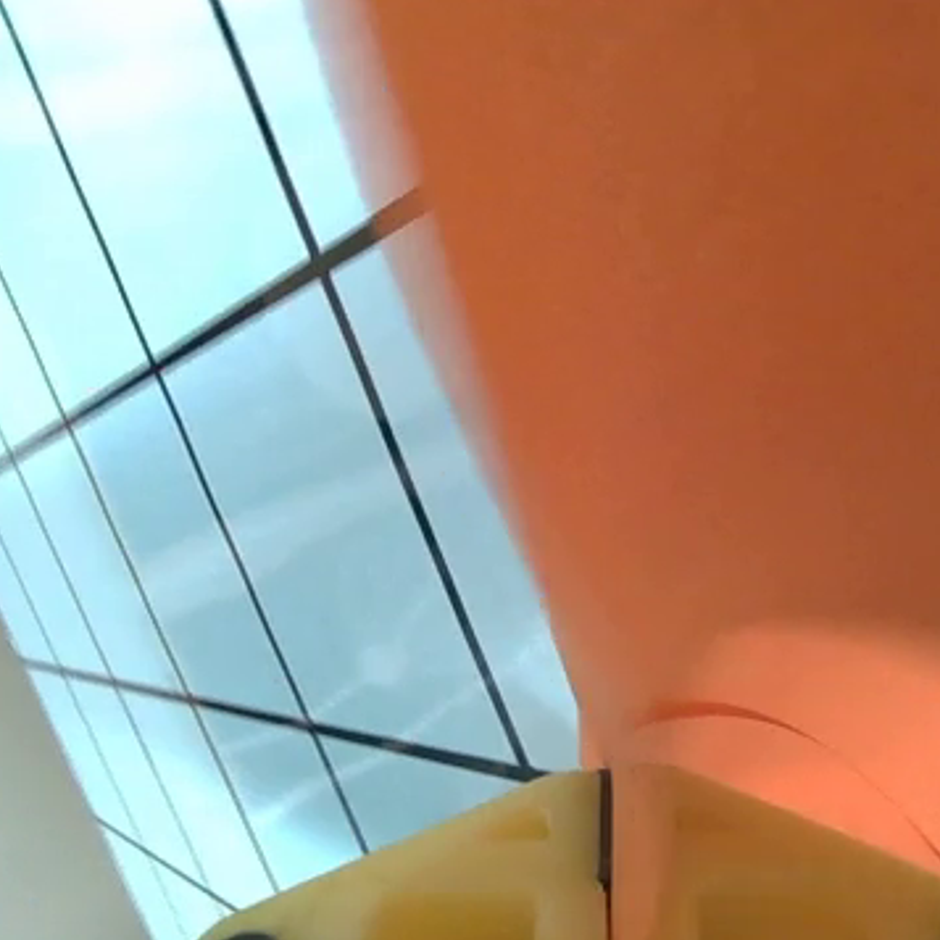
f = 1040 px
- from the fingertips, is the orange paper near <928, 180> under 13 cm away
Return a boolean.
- true
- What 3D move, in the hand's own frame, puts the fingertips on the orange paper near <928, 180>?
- 2.8 cm right; 5.2 cm up; 2.6 cm forward
